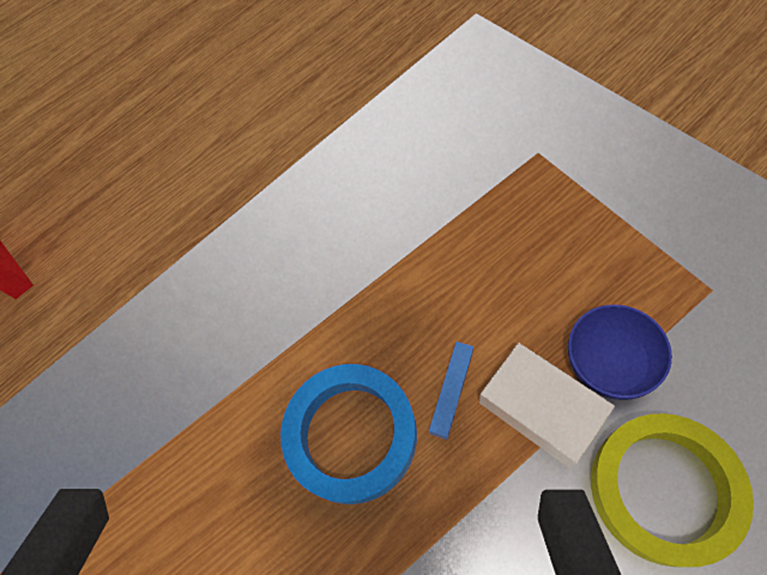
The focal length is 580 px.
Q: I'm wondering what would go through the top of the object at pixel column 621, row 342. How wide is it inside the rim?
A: 7cm
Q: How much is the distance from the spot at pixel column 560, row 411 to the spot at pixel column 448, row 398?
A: 9cm
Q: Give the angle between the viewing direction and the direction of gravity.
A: 26 degrees
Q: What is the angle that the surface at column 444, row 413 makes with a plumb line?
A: 90 degrees
